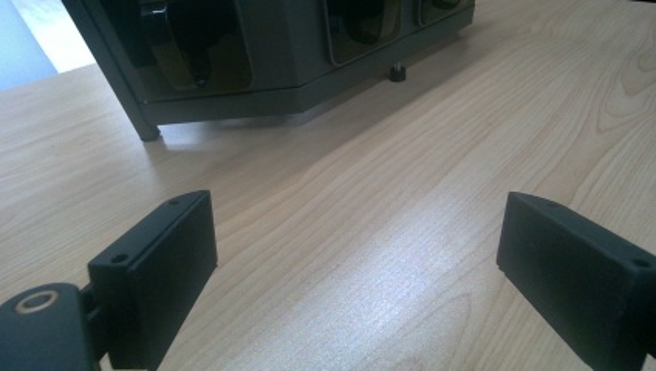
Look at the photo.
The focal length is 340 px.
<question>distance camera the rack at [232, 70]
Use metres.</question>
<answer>0.217 metres or so.</answer>
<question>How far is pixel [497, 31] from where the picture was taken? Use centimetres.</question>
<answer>About 38.1 centimetres.</answer>
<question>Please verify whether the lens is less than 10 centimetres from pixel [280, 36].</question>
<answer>no</answer>
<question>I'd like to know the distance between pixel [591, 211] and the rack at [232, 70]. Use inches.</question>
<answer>I get 8.7 inches.</answer>
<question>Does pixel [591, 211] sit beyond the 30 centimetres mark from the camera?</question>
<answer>no</answer>
